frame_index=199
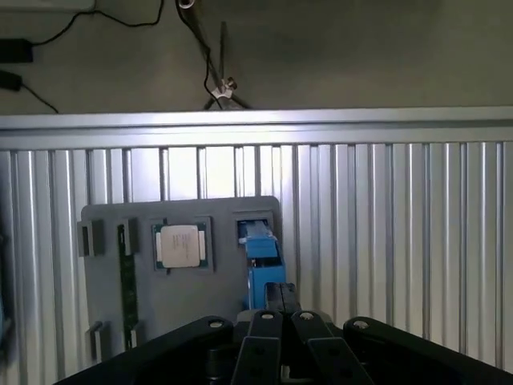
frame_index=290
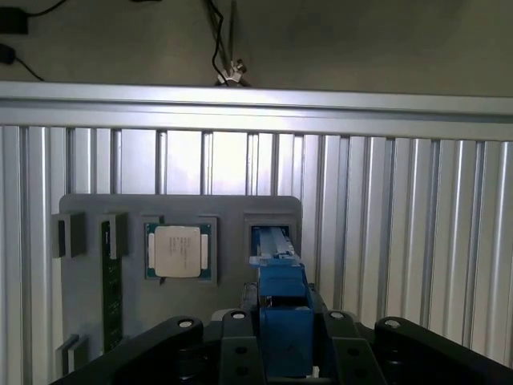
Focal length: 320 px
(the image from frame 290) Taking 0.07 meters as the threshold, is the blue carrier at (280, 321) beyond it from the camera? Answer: Yes.
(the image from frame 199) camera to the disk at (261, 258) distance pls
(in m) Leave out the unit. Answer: 0.18
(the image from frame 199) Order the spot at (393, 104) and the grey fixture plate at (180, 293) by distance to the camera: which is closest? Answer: grey fixture plate at (180, 293)
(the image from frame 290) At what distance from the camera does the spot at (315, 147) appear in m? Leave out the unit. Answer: 0.27
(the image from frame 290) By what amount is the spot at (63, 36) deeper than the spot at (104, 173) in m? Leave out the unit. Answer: 0.80
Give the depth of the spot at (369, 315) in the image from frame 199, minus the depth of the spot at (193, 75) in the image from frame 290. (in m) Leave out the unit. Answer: -0.75
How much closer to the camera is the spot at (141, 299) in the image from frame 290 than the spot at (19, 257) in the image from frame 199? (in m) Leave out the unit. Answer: 0.06
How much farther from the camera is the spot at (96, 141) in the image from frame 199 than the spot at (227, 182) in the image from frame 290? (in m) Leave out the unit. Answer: 0.05
